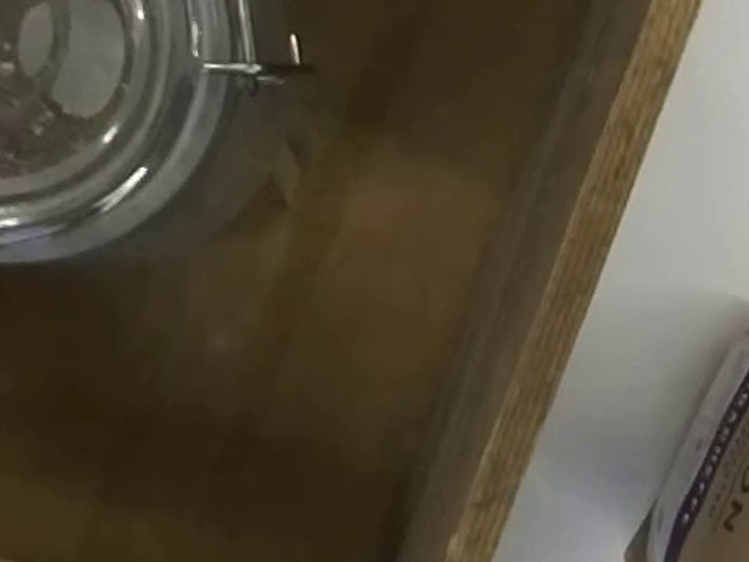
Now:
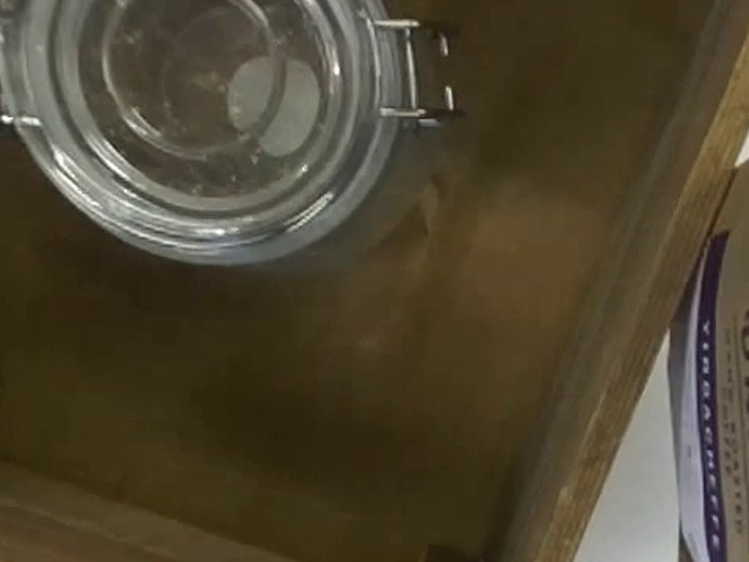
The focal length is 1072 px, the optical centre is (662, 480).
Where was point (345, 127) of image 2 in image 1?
[156, 86]
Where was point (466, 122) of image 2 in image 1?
[319, 78]
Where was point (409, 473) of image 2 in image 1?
[279, 491]
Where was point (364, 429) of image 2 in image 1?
[221, 443]
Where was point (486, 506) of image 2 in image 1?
[372, 525]
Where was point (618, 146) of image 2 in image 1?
[510, 104]
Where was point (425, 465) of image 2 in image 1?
[297, 482]
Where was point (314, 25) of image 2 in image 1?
out of view
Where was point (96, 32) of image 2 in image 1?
out of view
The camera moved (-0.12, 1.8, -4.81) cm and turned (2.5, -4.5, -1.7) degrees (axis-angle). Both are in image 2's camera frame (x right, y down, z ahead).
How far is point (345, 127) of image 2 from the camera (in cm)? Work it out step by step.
In image 1: (156, 86)
Lens distortion: small
With the camera's turn undone = (156, 86) rotated by (-2.5, 4.5, 1.7) degrees = (273, 137)
Disparity in x = 273 - 345 = -72 px
Pixels from centre = 273 - 662 = -389 px
Depth = (focal length · move right - pixels from centre · move ahead) / disparity = (1072 · (-0.12) - (-389) · (-4.81)) / (-72) = (-128.64 - 1871.09) / (-72) = -1999.73 / (-72) = 27.8 cm
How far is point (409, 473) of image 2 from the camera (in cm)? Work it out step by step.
In image 1: (279, 491)
Lens distortion: small
With the camera's turn undone = (279, 491) rotated by (-2.5, 4.5, 1.7) degrees = (370, 527)
Disparity in y = 527 - 473 = 54 px
Pixels from centre = 527 - 480 = 47 px
Depth = (focal length · move down - pixels from centre · move ahead) / disparity = (1072 · 1.8 - 47 · (-4.81)) / 54 = (1929.6 - (-226.07)) / 54 = 2155.67 / 54 = 39.9 cm
